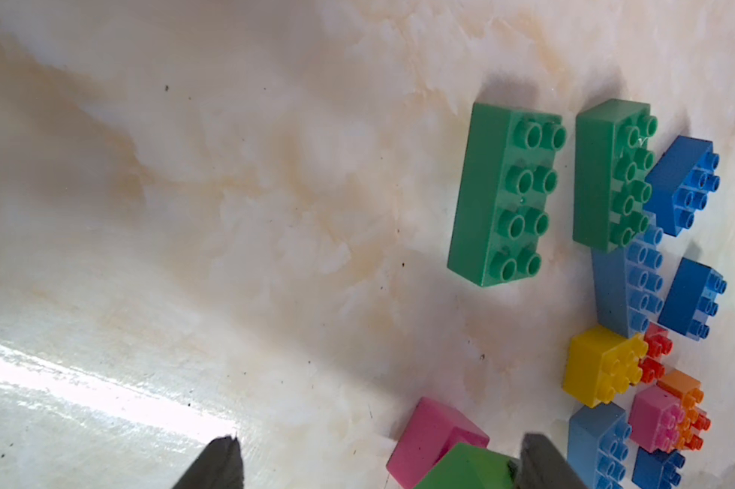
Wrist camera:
Prompt: If the small pink brick located at (655, 415) and the green brick located at (515, 140) were packed into a tray keeping their left-to-right order from the photo, which end would the small pink brick located at (655, 415) go in, left or right?
(a) right (b) left
Response: a

Prompt: Where would the green brick located at (515, 140) land, bottom or top, once the image is given a quarter-turn counterclockwise?
(a) top (b) bottom
Response: a

Prompt: Suppose the yellow square brick located at (600, 372) gets bumped leftward in the photo. Does that move it toward the centre?
(a) yes (b) no
Response: a

Prompt: If the image were cropped to keep only x < width / 2, would the small pink brick located at (655, 415) be cut out?
(a) no (b) yes
Response: b

Prompt: Suppose a depth sensor read the yellow square brick located at (600, 372) as exactly as far away as the green brick located at (515, 140), and the reading for the green brick located at (515, 140) was accurate. Was the reading for the yellow square brick located at (600, 372) too low or too high?
(a) too low (b) too high
Response: a

